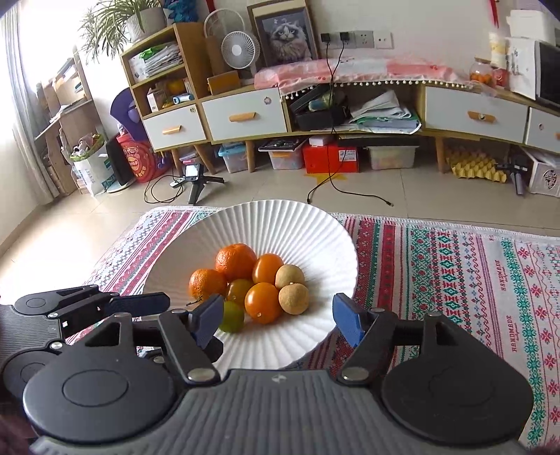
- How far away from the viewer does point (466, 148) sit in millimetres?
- ~701mm
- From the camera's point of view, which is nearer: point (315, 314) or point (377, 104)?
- Point (315, 314)
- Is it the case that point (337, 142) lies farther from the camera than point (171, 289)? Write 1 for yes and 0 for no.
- 1
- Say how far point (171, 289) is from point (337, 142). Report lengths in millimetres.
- ~703mm
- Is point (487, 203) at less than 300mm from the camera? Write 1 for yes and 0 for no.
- 0
